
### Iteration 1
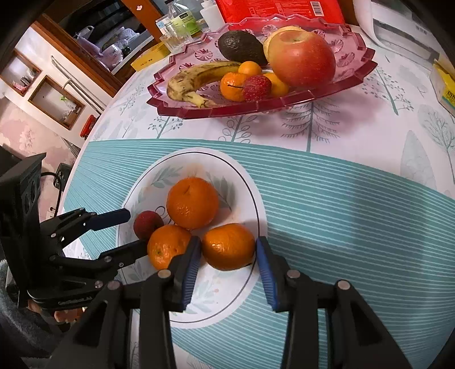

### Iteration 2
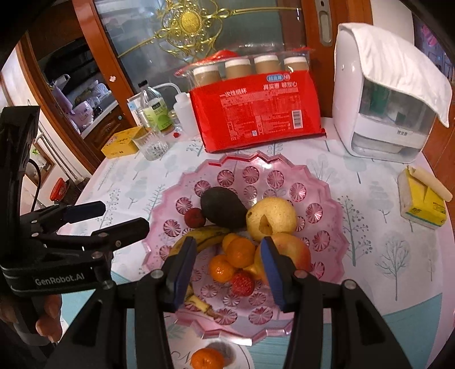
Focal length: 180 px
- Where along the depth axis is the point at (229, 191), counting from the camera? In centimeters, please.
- 25.9 centimeters
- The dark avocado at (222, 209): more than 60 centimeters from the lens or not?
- no
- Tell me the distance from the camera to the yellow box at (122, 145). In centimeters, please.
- 48.7 centimeters
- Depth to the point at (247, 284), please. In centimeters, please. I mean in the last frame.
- 19.0 centimeters
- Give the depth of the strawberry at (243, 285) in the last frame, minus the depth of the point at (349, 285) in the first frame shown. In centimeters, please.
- 13.0 centimeters
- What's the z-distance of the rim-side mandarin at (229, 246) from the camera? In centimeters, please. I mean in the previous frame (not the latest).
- 11.0 centimeters
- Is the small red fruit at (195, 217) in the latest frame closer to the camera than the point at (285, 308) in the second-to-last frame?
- no
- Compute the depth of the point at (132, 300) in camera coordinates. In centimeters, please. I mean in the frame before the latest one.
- 6.2 centimeters
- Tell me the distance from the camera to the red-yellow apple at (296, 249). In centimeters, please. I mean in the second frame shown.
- 16.9 centimeters
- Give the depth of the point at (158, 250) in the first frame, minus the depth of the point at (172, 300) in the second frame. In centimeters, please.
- 6.3 centimeters
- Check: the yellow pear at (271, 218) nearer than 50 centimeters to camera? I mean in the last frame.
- yes
